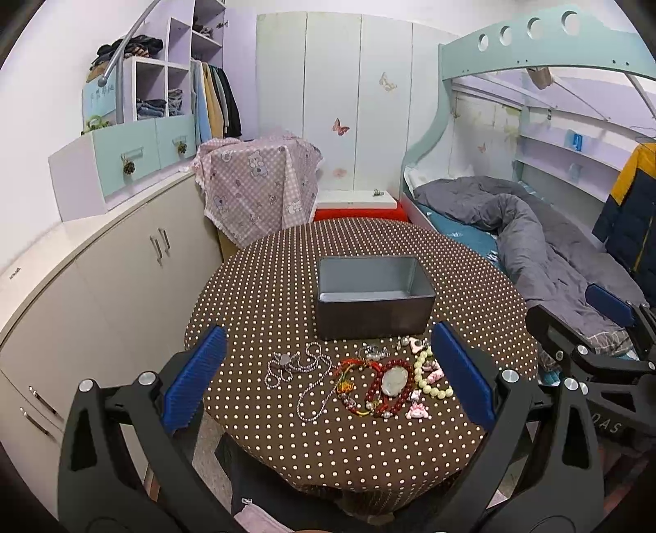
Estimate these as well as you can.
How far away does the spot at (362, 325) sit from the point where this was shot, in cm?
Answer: The depth is 29.4 cm.
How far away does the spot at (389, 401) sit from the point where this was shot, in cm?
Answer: The depth is 22.9 cm.
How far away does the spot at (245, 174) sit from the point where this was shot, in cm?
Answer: The depth is 113.2 cm.
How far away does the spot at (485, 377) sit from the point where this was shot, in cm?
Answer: The depth is 6.3 cm.
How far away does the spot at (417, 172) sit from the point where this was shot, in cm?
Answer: The depth is 176.6 cm.
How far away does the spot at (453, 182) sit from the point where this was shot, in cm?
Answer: The depth is 158.5 cm.
